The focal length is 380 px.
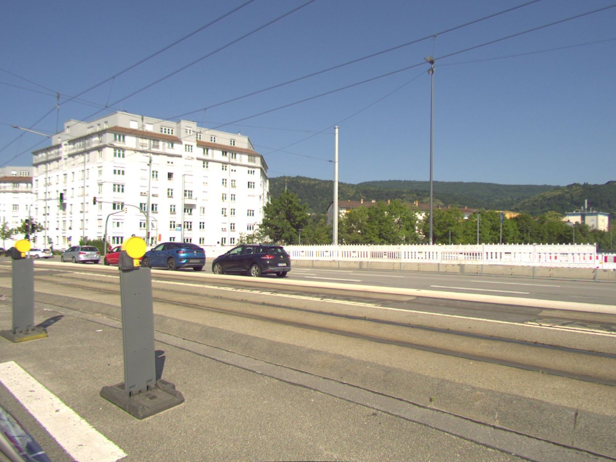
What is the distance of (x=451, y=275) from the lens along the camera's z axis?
748 inches

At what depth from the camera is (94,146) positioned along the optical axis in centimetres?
6473

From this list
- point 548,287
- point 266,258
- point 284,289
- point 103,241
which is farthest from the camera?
point 103,241

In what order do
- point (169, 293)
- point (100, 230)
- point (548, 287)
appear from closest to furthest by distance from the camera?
1. point (169, 293)
2. point (548, 287)
3. point (100, 230)

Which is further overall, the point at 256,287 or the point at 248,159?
the point at 248,159

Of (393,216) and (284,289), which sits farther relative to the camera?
(393,216)

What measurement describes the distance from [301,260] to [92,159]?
5445 centimetres

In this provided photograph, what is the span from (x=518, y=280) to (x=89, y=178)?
68.7 metres

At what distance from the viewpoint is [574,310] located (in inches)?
286

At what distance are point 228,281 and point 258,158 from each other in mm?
68255

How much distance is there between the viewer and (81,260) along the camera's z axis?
2980 centimetres

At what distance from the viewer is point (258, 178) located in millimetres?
79843

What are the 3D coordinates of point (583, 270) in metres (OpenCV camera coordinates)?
(11.09, 1.55, 15.36)

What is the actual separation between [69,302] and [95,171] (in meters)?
64.2

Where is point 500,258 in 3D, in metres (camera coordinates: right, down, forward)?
(8.88, 1.26, 17.65)

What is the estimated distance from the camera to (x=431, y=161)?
23155 millimetres

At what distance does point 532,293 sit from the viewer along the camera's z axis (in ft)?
37.8

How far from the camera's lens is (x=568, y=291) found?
38.6ft

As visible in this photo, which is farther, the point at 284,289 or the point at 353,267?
the point at 353,267

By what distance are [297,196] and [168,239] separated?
24.3 metres

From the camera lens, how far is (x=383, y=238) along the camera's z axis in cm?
7149

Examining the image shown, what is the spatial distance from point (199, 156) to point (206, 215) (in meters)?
10.9

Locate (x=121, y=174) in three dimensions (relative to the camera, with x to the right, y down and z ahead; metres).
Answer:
(-30.93, -9.17, 63.87)
